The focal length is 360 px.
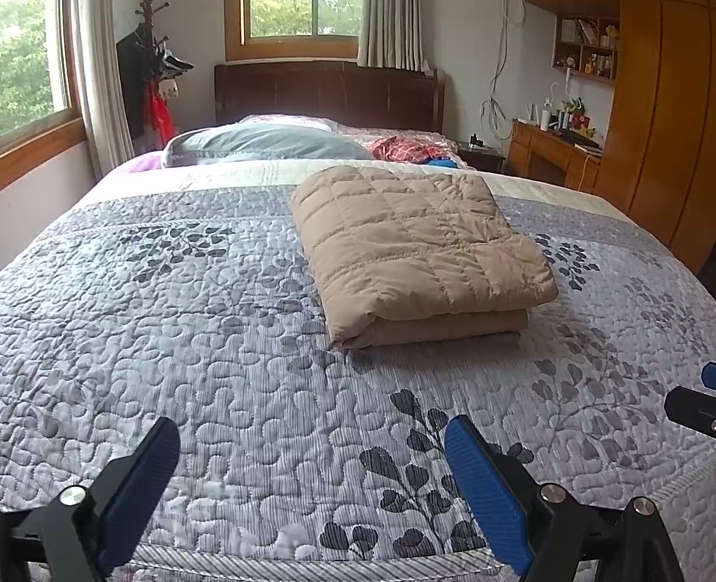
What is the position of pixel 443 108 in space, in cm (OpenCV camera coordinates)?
(73.3, -149.2, 264.9)

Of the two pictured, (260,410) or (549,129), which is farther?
(549,129)

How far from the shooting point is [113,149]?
1577mm

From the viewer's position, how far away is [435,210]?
40.2 cm

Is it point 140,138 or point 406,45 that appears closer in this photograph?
point 140,138

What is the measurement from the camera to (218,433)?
25.0cm

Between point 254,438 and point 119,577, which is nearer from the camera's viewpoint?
point 119,577

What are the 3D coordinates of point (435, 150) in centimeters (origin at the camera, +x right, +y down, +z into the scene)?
(42.4, -74.8, 180.4)

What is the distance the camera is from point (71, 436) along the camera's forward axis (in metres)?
0.217

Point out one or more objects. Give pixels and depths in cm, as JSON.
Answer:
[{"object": "dark wooden headboard", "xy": [330, 94], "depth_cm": 251.9}, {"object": "bed", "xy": [194, 366], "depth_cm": 29.9}]

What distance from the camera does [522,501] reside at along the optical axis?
7.1cm

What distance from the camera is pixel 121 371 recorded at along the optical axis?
0.281 meters

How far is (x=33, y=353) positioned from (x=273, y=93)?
8.931ft

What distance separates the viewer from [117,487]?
0.063 meters

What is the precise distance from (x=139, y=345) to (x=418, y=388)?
0.273m

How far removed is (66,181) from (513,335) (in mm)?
1976

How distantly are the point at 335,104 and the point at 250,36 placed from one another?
0.942m

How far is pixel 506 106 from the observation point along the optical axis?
9.039 ft
